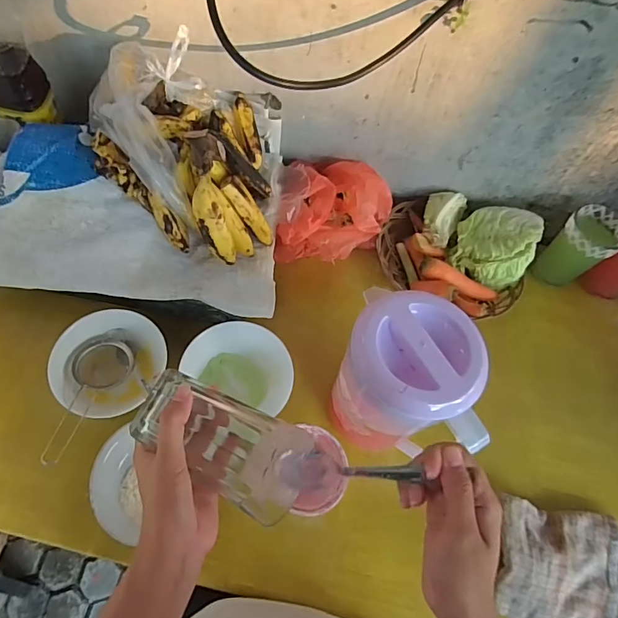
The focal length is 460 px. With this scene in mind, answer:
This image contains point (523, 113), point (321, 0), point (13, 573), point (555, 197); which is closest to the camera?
point (321, 0)

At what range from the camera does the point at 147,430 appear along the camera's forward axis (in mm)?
326

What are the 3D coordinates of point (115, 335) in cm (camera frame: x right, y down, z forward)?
(-27.1, 3.5, 61.4)

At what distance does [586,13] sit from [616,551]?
60.4 centimetres

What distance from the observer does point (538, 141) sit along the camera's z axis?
2.124ft

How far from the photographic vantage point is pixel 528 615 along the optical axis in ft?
1.74

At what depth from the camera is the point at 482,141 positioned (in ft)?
2.16

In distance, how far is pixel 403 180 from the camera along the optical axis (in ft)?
2.45

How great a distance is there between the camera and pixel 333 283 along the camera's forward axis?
28.64 inches

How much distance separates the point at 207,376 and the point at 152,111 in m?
0.35

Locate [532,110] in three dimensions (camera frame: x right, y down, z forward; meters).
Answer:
(0.285, -0.258, 0.605)

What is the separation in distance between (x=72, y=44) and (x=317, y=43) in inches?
14.25

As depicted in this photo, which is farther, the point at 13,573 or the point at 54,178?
the point at 13,573

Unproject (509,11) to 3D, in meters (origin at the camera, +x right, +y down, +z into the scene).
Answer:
(0.213, -0.322, 0.499)

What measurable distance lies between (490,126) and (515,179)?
117 mm

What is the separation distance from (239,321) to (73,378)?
0.752ft

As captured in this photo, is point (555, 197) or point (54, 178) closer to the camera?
point (54, 178)

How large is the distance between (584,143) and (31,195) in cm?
72.3

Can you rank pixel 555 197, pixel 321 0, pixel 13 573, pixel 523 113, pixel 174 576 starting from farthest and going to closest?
pixel 13 573
pixel 555 197
pixel 523 113
pixel 321 0
pixel 174 576

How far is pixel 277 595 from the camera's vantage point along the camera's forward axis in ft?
1.73

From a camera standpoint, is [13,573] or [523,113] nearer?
[523,113]

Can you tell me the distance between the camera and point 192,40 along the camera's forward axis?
558 millimetres

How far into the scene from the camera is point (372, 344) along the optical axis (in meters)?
0.44
